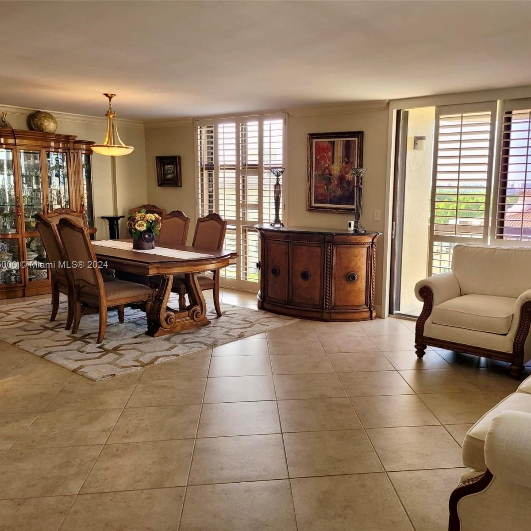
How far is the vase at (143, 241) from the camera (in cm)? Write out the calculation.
Opposite edges: (132, 239), (155, 239)
Real span ~ 22.2 cm
Apparent span = 155 - 132 = 23 px
Focal length ~ 490 px
Distance from the camera = focal length * real span / apparent span = 490 * 22.2 / 23 = 473.0 cm
